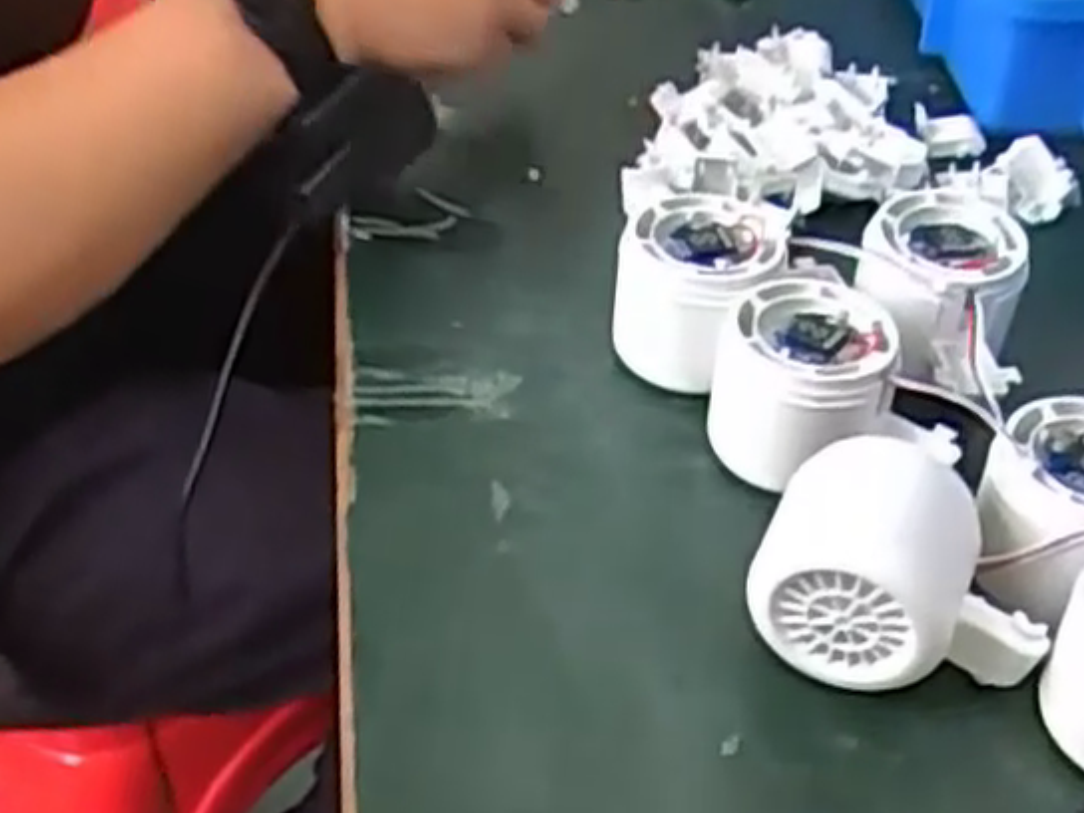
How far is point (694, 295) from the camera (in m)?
0.475
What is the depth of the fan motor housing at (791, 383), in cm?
47.3
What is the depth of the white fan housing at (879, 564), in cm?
40.2
